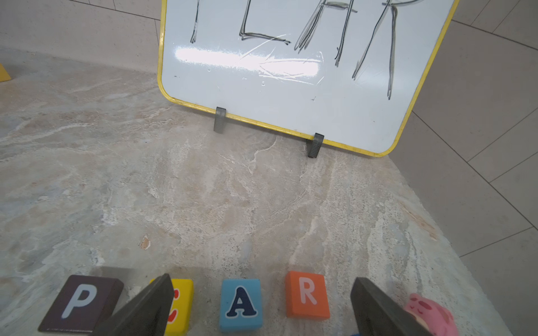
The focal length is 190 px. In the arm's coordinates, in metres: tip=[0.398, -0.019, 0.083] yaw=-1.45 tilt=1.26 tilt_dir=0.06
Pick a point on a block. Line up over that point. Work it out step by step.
Block: at (240, 304)
Where the gripper would land: (248, 313)
Gap right in the image ≈ -0.005 m
Gap up in the image ≈ 0.005 m
Image right, in the arm's axes = (cos(yaw), sin(yaw)) = (cos(-1.45), sin(-1.45)) = (0.121, -0.993)
Image up, in the arm's axes = (-sin(yaw), cos(yaw)) = (0.993, 0.121)
Move = gap right × image right + gap up × image up = -0.005 × (0.121, -0.993) + 0.005 × (0.993, 0.121) = (0.004, 0.006) m
Goal = tip + move = (0.398, -0.019) + (0.004, 0.006) = (0.402, -0.013) m
Length of the move = √(0.004² + 0.006²) = 0.007 m
Already lined up (within 0.02 m)? 0.007 < 0.02, so yes
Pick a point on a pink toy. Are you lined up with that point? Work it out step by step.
Pink toy: at (430, 314)
Where the gripper would land: (248, 313)
Gap right in the image ≈ 0.137 m
Gap up in the image ≈ 0.002 m
Image right, in the arm's axes = (cos(yaw), sin(yaw)) = (cos(-1.45), sin(-1.45)) = (0.121, -0.993)
Image up, in the arm's axes = (-sin(yaw), cos(yaw)) = (0.993, 0.121)
Move = gap right × image right + gap up × image up = 0.137 × (0.121, -0.993) + 0.002 × (0.993, 0.121) = (0.019, -0.136) m
Goal = tip + move = (0.398, -0.019) + (0.019, -0.136) = (0.417, -0.155) m
Length of the move = √(0.019² + (-0.136)²) = 0.137 m
Lined up (within 0.02 m)? 0.137 ≥ 0.02, so no
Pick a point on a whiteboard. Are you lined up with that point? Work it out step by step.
Whiteboard: at (291, 72)
Where the gripper would land: (248, 313)
Gap right in the image ≈ 0.035 m
Gap up in the image ≈ 0.242 m
Image right, in the arm's axes = (cos(yaw), sin(yaw)) = (cos(-1.45), sin(-1.45)) = (0.121, -0.993)
Image up, in the arm's axes = (-sin(yaw), cos(yaw)) = (0.993, 0.121)
Move = gap right × image right + gap up × image up = 0.035 × (0.121, -0.993) + 0.242 × (0.993, 0.121) = (0.245, -0.005) m
Goal = tip + move = (0.398, -0.019) + (0.245, -0.005) = (0.643, -0.024) m
Length of the move = √(0.245² + (-0.005)²) = 0.245 m
Lined up (within 0.02 m)? 0.245 ≥ 0.02, so no
